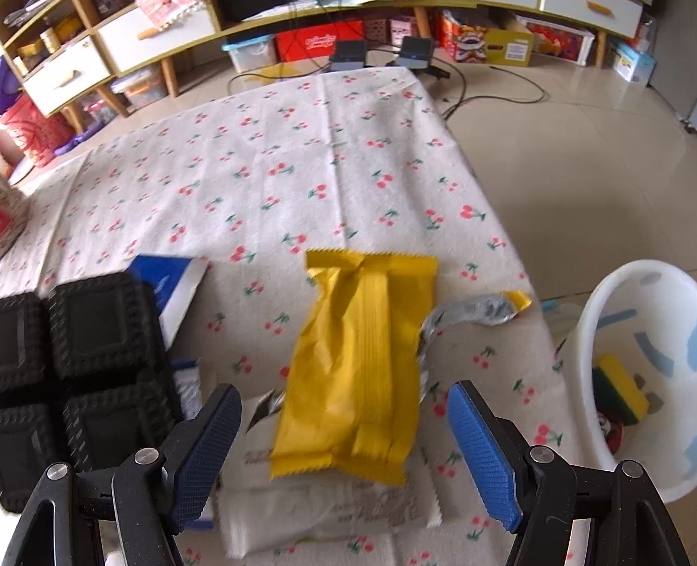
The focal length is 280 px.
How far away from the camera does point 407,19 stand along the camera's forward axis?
846 mm

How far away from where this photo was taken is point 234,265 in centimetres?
20.7

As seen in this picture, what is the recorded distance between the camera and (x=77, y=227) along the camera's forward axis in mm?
249

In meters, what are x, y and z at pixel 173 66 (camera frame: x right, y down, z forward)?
(-0.625, -0.787, 0.888)

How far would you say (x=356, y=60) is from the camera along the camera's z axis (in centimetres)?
70.8

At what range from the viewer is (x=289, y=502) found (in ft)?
0.390

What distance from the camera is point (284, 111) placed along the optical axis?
0.905 ft

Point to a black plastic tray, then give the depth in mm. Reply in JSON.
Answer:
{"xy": [71, 374], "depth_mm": 97}

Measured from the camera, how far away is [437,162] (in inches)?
9.40

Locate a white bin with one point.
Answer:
(642, 374)

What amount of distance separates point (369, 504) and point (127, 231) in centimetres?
26.7

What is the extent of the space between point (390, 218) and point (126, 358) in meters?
0.171

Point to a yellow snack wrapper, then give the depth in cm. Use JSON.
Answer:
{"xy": [358, 374], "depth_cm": 13.5}

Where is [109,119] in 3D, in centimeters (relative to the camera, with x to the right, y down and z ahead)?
(-91.0, -63.3, 91.3)

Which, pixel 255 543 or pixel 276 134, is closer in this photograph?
pixel 255 543

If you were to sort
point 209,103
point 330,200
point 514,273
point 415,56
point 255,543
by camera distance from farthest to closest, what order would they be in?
point 415,56
point 209,103
point 330,200
point 514,273
point 255,543

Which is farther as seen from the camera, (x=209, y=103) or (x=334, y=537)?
(x=209, y=103)

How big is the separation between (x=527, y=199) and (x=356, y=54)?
0.553 meters

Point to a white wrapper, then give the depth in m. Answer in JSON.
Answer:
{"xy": [326, 510], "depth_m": 0.118}

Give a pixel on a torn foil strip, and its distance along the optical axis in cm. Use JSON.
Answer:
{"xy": [474, 315], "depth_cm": 18.0}

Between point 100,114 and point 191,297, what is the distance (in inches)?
50.04

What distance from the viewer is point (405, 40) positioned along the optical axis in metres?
0.713
